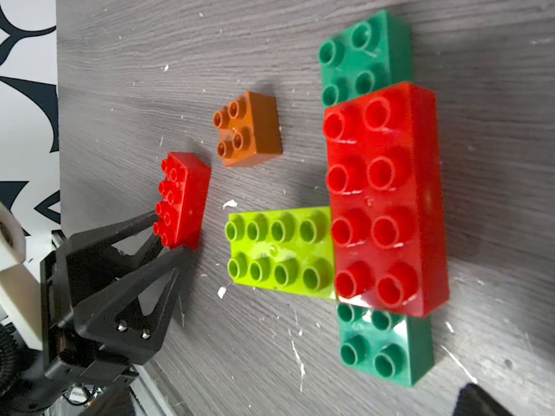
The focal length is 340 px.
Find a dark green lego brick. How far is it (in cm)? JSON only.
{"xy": [386, 343], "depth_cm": 12.9}
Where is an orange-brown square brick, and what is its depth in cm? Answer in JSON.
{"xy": [247, 126], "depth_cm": 18.4}
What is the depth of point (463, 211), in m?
0.12
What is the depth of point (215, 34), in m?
0.24
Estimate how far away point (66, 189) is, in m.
0.61
